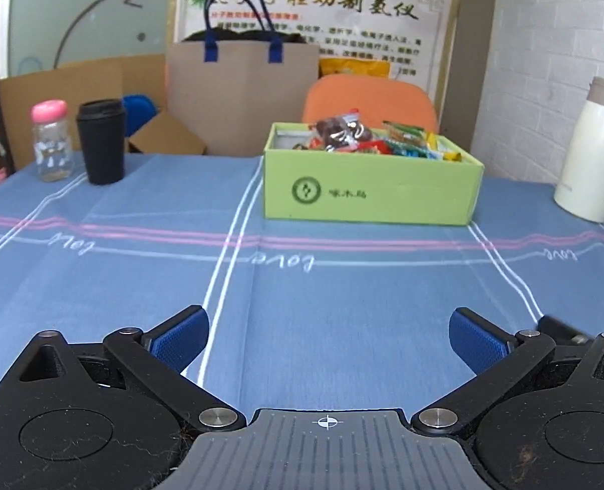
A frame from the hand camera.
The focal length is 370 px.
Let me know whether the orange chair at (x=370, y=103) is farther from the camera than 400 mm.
Yes
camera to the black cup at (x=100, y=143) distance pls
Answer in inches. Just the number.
19.7
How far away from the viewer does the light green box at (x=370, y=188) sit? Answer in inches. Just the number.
17.9
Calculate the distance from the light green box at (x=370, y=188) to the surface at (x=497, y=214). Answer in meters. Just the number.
0.230
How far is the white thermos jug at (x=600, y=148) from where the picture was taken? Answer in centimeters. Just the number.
47.4
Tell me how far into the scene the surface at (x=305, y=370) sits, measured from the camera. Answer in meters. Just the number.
0.265
